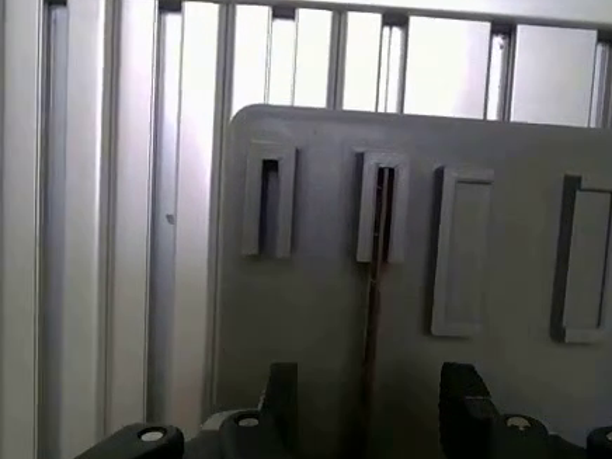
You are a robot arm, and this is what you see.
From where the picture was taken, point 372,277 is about 19 cm away.
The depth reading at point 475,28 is 20 cm.
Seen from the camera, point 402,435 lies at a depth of 20 cm.
